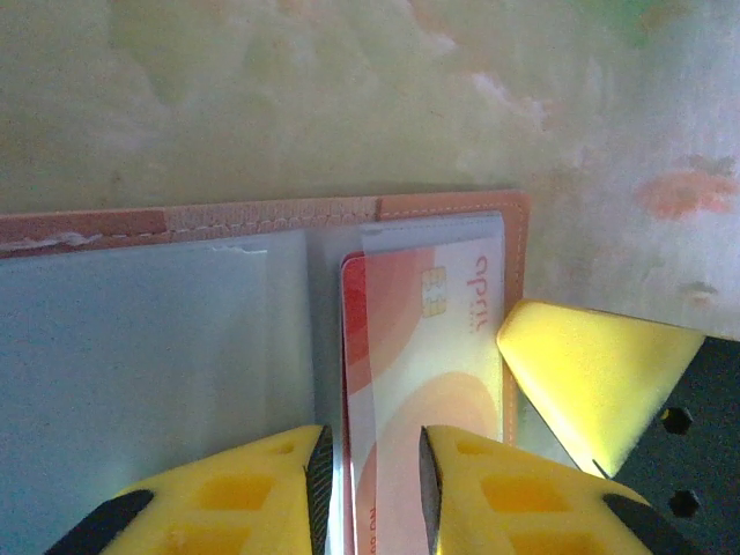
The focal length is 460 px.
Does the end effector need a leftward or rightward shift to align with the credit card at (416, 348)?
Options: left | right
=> right
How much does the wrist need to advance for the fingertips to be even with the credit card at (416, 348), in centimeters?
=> 2.2 centimeters
